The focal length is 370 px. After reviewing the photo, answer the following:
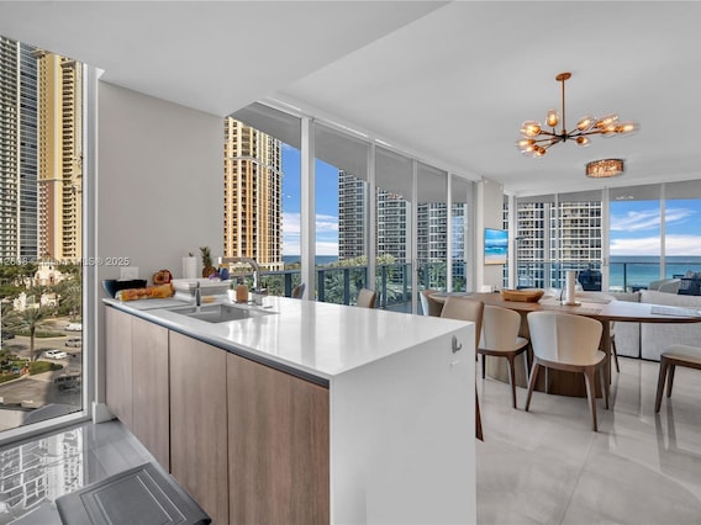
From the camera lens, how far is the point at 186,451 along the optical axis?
152 cm

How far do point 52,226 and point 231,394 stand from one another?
217cm

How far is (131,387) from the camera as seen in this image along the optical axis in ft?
6.95

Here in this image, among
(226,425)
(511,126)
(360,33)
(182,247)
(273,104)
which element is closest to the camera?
(226,425)

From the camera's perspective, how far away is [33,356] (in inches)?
97.8

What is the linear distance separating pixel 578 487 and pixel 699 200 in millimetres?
8001

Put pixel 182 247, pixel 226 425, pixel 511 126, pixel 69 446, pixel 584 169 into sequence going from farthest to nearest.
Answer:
pixel 584 169 → pixel 511 126 → pixel 182 247 → pixel 69 446 → pixel 226 425

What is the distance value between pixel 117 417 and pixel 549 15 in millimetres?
3826

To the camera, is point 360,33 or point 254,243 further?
point 254,243

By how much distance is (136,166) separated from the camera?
8.84ft

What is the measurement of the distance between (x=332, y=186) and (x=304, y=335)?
314cm

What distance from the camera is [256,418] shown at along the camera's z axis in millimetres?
1145

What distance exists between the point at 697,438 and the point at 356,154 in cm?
410

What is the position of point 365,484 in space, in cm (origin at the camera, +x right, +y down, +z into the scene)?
(4, 61, 100)

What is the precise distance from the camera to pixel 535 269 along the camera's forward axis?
28.4 feet

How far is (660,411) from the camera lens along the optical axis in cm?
263

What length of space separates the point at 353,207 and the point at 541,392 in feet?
9.23

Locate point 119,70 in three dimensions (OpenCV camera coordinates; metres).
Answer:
(-1.46, -1.22, 2.38)

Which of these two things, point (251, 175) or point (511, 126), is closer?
point (251, 175)

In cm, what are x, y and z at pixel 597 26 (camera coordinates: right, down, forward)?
(170, -163, 244)

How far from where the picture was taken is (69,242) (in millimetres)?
2602

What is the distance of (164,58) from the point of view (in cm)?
222

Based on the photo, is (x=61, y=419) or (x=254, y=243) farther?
(x=254, y=243)
